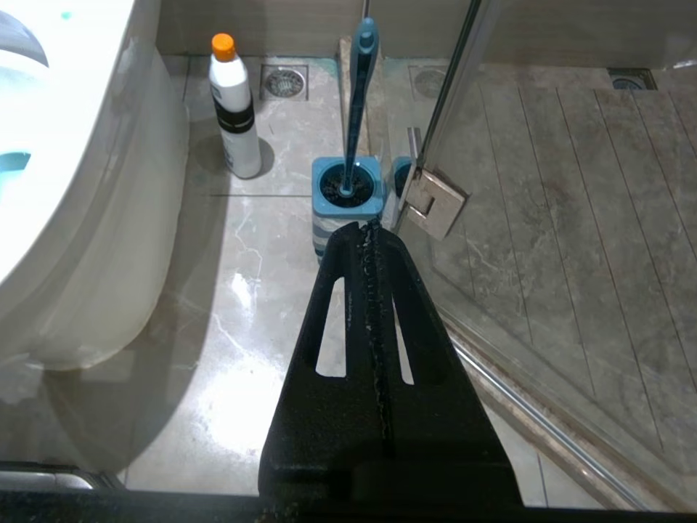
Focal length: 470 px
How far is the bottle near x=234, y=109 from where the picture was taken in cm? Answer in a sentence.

I'd estimate 68.1 cm.

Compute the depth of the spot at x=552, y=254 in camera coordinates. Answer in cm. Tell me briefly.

Around 45.8 cm.

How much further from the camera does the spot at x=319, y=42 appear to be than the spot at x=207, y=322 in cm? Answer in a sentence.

I'd say 23.2 cm.

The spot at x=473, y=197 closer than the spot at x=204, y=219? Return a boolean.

true

